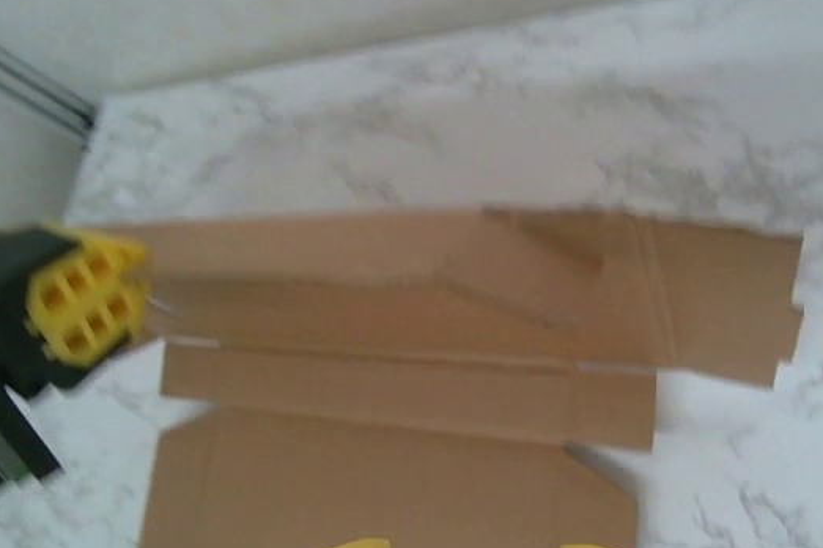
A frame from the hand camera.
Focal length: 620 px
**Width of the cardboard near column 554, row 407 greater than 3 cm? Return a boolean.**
true

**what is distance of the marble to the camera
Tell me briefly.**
The marble lies at roughly 37.2 cm from the camera.

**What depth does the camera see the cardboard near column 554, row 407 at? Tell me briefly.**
From the lens, the cardboard near column 554, row 407 is about 36.6 cm away.

